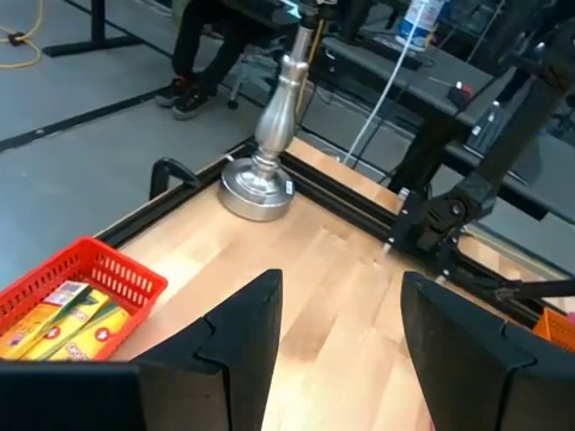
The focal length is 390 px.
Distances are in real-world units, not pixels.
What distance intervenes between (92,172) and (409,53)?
1.536 m

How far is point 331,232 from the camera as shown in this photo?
682 mm

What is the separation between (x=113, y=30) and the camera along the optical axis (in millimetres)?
3227

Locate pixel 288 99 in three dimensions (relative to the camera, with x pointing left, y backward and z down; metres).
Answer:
(-0.002, -0.554, -0.164)

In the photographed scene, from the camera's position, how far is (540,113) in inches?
19.82

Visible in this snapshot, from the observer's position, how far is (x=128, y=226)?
0.530 metres

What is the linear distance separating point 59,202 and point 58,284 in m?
1.484

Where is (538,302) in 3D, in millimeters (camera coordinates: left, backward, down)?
(-453, -674, 157)

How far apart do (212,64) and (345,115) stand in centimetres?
132.7

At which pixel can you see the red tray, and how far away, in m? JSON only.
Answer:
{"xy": [98, 269], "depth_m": 0.455}

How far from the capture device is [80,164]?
6.315 ft

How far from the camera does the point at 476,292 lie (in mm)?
668

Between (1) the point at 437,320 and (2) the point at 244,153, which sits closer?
(1) the point at 437,320

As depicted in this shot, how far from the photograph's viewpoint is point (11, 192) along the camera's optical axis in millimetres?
1671

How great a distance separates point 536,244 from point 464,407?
315.6 cm

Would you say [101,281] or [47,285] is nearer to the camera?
[47,285]

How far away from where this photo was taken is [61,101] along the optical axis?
226.5 centimetres

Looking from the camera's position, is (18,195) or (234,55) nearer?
(18,195)
